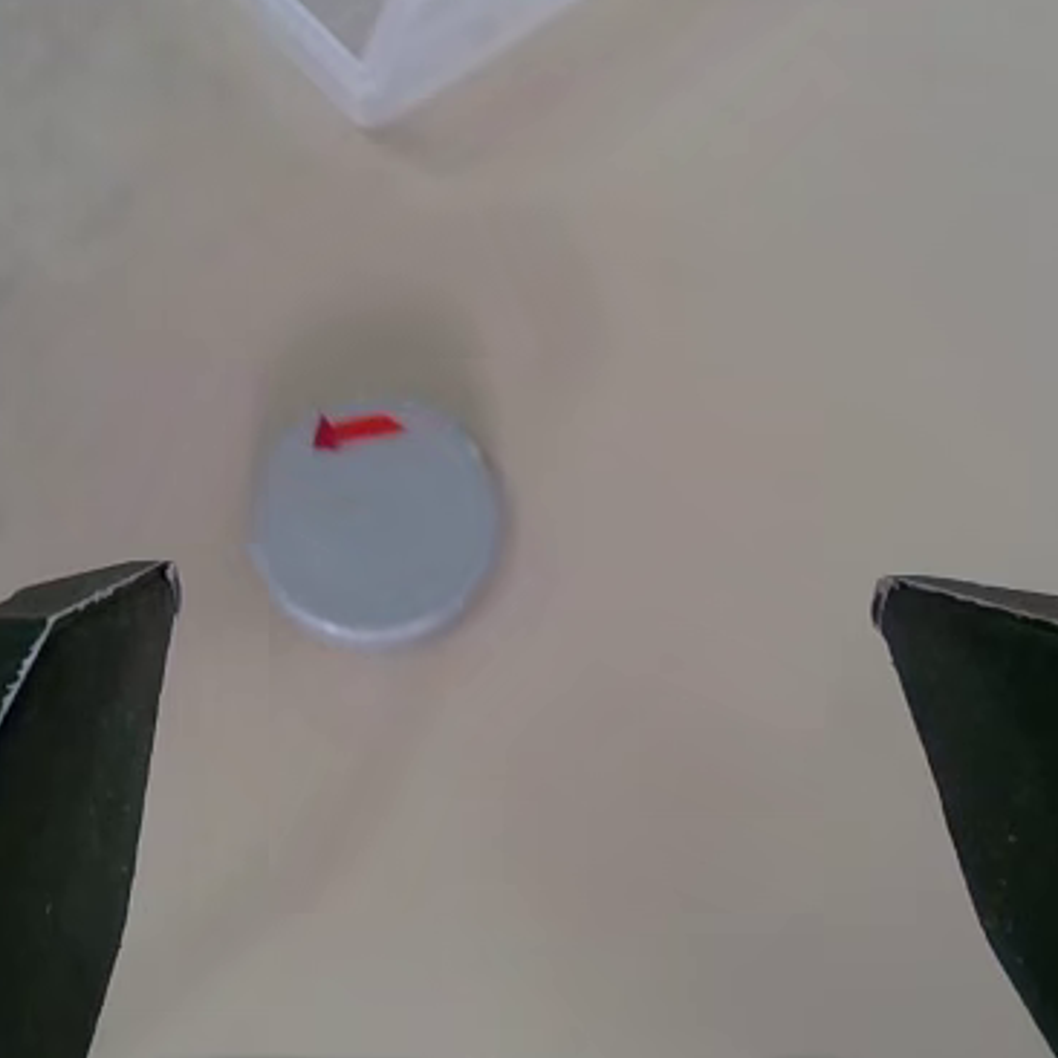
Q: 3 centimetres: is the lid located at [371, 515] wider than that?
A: Yes.
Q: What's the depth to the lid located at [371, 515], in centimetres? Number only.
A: 23.4
